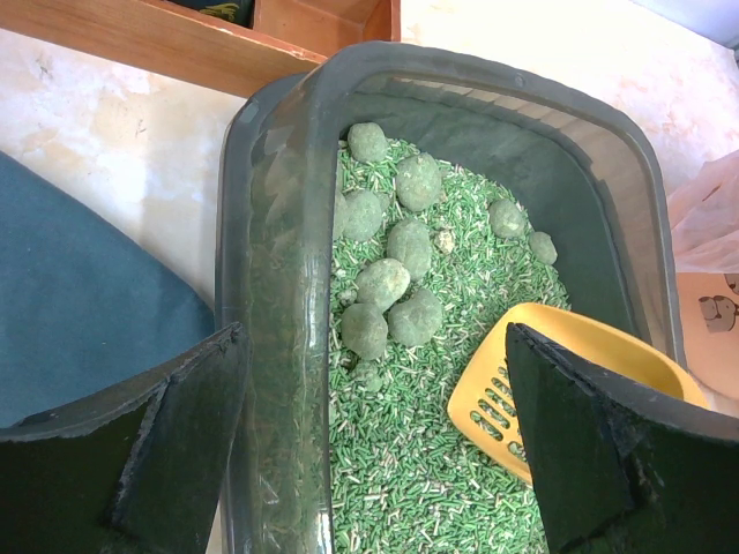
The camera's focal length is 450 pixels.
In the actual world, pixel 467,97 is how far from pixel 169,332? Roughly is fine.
19 centimeters
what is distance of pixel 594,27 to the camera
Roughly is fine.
50 centimeters
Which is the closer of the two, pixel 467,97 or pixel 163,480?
pixel 163,480
